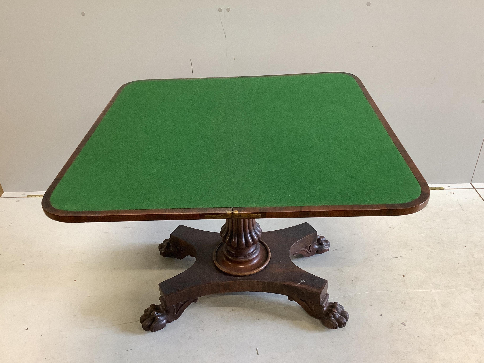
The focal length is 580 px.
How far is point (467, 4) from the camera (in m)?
1.875
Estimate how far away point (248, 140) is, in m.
1.427
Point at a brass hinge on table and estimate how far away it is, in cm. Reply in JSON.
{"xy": [232, 215], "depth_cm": 121.5}
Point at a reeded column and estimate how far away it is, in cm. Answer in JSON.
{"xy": [241, 248], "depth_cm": 165.4}
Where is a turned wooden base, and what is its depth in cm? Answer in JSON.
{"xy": [258, 281], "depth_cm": 161.9}
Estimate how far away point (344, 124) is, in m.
1.475
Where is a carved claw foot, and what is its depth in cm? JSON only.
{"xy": [325, 312], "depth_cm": 158.7}
